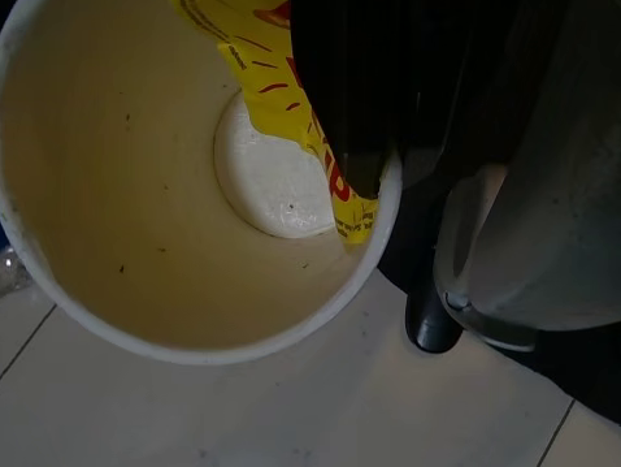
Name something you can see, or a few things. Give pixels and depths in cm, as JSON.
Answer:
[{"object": "yellow label", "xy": [257, 66], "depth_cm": 10.6}]

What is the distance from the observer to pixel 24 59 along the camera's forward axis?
9.5 centimetres

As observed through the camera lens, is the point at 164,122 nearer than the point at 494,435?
Yes

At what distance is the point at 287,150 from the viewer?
0.552 feet

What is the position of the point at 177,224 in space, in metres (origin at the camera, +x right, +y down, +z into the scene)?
(-0.039, -0.003, 0.154)

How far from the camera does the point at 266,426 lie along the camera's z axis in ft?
1.98

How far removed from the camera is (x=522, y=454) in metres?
0.56

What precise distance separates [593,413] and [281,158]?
1.773ft

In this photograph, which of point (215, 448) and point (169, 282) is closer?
point (169, 282)

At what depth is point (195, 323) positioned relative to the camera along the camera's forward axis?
0.12 metres

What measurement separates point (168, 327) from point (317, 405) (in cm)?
52.2

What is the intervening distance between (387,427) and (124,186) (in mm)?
525

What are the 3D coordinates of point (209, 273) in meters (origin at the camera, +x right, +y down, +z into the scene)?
(-0.028, 0.012, 0.148)

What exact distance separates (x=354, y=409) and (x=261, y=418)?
11.0cm

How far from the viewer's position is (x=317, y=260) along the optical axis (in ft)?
0.50

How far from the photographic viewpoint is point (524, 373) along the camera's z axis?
57.1cm

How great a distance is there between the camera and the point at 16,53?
93 millimetres

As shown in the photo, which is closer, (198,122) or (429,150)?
(429,150)
